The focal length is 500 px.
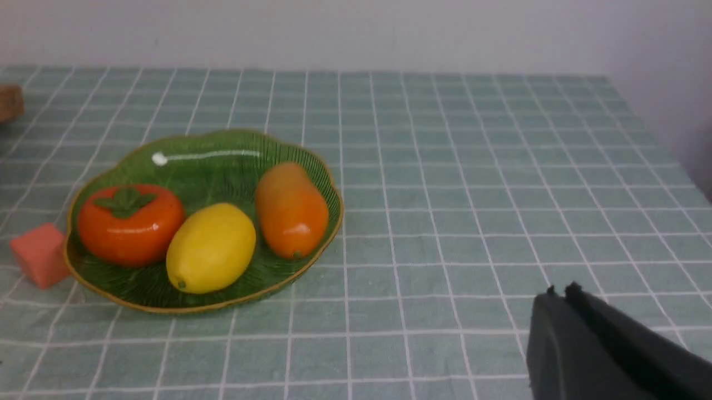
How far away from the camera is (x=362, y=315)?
0.444 meters

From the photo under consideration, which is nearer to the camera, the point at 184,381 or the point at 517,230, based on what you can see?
the point at 184,381

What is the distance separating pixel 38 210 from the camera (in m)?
0.529

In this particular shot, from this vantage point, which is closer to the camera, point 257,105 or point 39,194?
point 39,194

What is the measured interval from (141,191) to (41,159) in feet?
0.729

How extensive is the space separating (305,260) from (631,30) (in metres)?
0.636

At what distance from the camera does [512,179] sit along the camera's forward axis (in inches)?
23.77

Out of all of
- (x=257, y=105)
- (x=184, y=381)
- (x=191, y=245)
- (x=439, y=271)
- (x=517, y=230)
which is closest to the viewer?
(x=184, y=381)

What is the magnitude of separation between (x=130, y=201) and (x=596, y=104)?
0.647 meters

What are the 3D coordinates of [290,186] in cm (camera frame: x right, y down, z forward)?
(-7.4, -2.1, 48.2)

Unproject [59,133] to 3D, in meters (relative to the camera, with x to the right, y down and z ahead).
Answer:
(-0.389, -0.097, 0.641)

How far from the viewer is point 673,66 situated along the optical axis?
813 mm

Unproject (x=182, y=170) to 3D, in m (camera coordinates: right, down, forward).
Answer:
(-0.204, -0.043, 0.559)

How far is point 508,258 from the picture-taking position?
50.5cm

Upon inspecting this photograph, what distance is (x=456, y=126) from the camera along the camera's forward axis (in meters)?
0.690

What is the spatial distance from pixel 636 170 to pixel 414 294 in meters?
0.356

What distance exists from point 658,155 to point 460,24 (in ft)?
1.072

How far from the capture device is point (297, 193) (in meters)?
0.475

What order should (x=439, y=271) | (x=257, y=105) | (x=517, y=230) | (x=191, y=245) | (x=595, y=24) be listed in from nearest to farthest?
1. (x=191, y=245)
2. (x=439, y=271)
3. (x=517, y=230)
4. (x=257, y=105)
5. (x=595, y=24)

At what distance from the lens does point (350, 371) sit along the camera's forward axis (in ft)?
1.315

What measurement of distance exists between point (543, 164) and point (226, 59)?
19.04 inches

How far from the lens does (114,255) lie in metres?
0.435

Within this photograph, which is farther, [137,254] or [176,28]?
[176,28]
